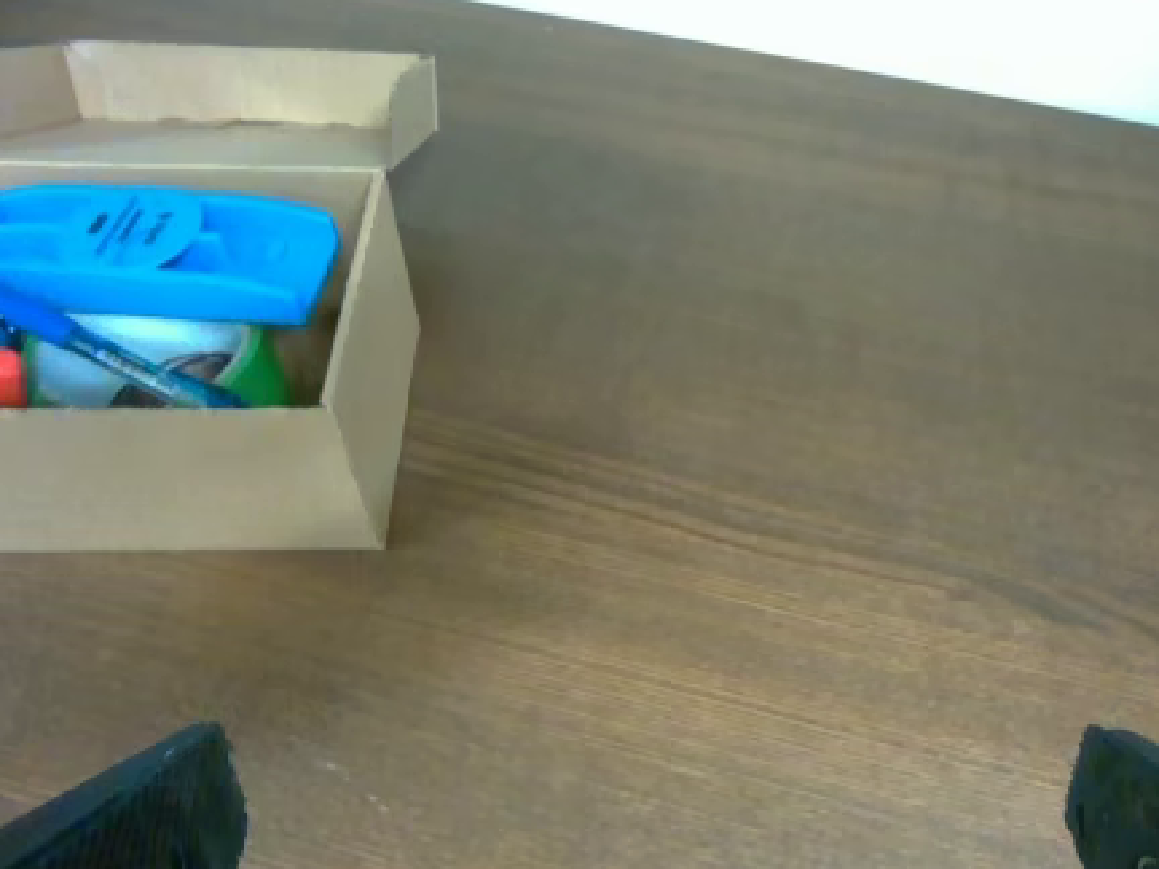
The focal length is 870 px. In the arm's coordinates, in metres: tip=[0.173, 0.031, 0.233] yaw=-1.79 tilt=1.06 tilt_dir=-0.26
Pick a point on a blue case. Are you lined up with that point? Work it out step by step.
Blue case: pixel (130, 250)
Where the gripper would land if it went straight down: below the picture
Gap right in the picture ≈ -0.198 m
Gap up in the picture ≈ 0.232 m
Picture right, in the arm's axes = (cos(yaw), sin(yaw)) = (cos(-1.79), sin(-1.79)) = (-0.217, -0.976)
Picture up, in the arm's axes = (-sin(yaw), cos(yaw)) = (0.976, -0.217)
Move = gap right · picture right + gap up · picture up = -0.198 · (-0.217, -0.976) + 0.232 · (0.976, -0.217) = (0.269, 0.143) m
Goal = tip + move = (0.173, 0.031) + (0.269, 0.143) = (0.442, 0.174) m
Distance to move = √(0.269² + 0.143²) = 0.305 m
Lined up (within 0.02 m)? 0.305 ≥ 0.02, so no
